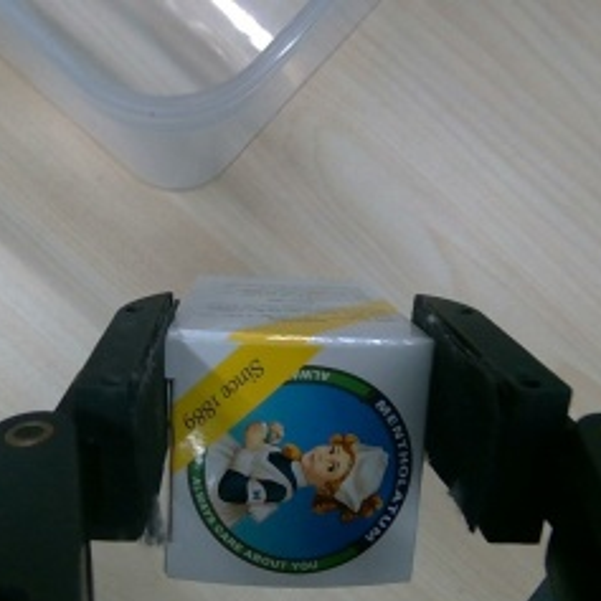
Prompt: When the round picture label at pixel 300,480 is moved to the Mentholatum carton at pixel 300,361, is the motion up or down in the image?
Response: up

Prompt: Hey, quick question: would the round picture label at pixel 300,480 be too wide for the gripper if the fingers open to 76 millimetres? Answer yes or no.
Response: no

